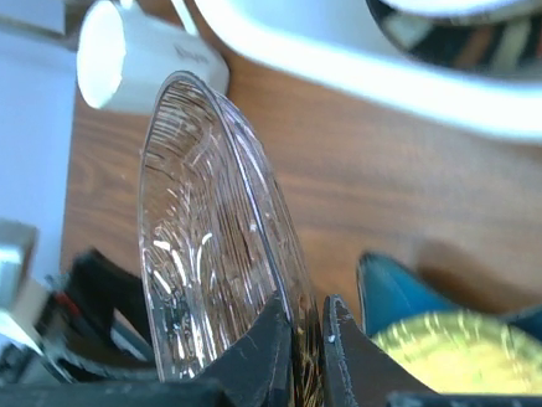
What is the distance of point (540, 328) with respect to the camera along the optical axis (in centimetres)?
22.3

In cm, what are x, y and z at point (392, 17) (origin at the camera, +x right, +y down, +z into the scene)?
(6.8, -10.3, 27.4)

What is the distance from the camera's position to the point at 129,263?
617 mm

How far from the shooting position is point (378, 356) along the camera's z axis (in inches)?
3.57

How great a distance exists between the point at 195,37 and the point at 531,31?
30.3 centimetres

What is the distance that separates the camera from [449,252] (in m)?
0.300

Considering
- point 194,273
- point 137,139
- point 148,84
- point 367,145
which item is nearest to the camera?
point 194,273

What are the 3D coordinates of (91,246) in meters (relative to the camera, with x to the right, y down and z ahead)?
(-0.252, 0.061, 0.705)

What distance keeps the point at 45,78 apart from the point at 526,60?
70.7 cm

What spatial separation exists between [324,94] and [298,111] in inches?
1.17

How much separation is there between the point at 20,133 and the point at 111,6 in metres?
0.418

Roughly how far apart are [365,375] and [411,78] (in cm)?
11.5

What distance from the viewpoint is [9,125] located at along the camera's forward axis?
28.90 inches

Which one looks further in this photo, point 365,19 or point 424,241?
point 424,241

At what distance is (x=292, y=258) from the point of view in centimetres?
13.6

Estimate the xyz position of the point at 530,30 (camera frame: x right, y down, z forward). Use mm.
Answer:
(115, -77, 213)

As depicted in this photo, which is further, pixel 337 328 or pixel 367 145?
pixel 367 145

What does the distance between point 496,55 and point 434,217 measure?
118 mm

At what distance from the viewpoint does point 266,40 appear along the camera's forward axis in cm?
22.1

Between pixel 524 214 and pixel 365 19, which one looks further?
pixel 365 19

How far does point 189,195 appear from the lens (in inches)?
7.88

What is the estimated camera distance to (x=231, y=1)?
0.245 meters

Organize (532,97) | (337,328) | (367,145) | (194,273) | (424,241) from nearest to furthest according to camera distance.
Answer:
(337,328), (532,97), (194,273), (424,241), (367,145)
